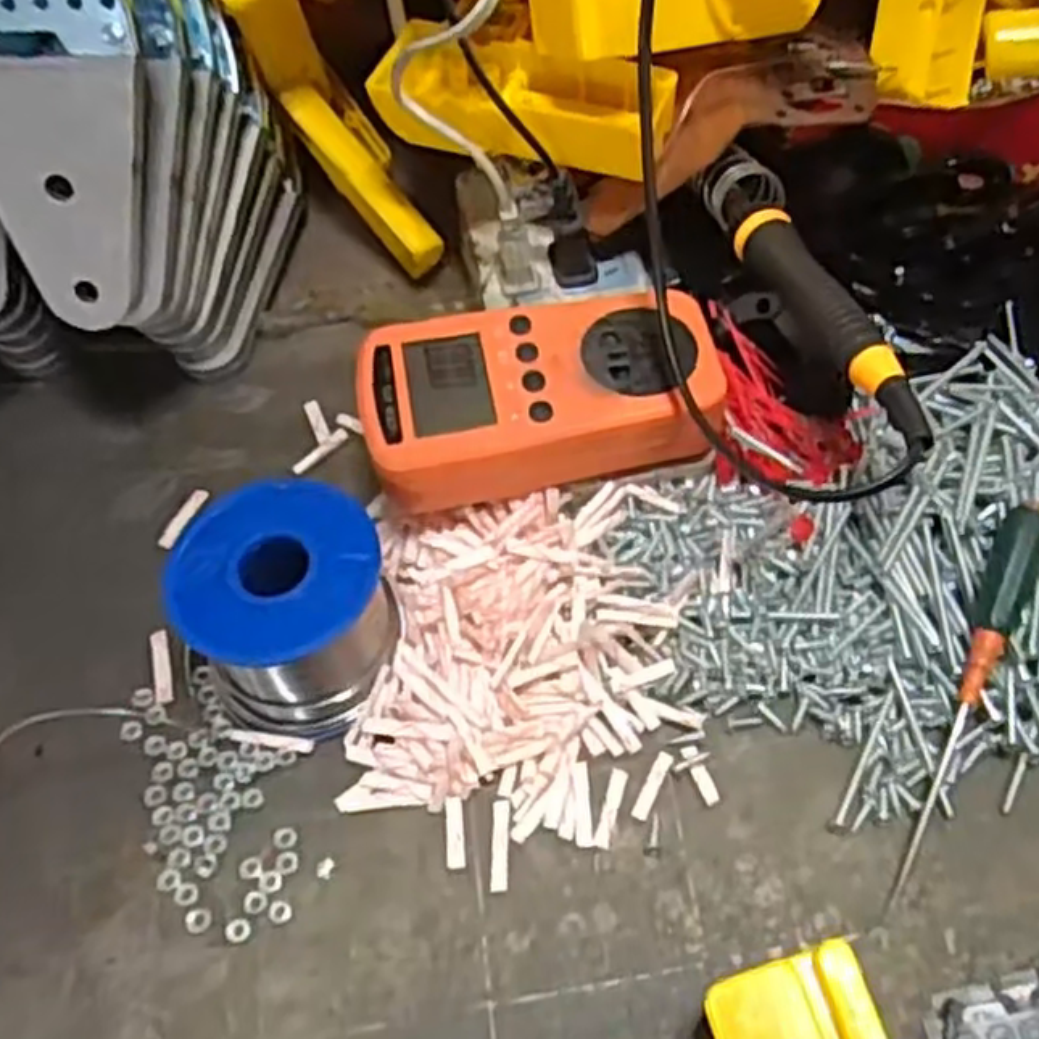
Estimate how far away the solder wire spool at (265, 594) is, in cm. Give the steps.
Opposite edges: (280, 479), (280, 734)
True size: about 8.5 cm
Size in the image = 734 - 479 = 255 px
Focal length: about 1030 px
Distance = focal length * true size / size in the image = 1030 * 8.5 / 255 = 34.3 cm
